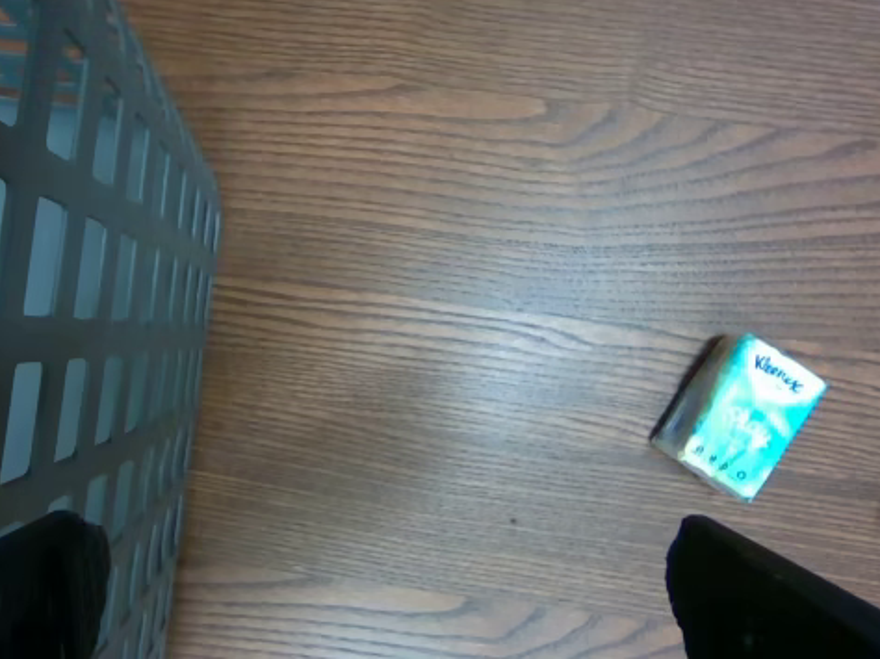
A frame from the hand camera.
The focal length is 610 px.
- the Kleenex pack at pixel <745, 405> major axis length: 0.08 m
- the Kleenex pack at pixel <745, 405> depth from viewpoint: 0.31 m
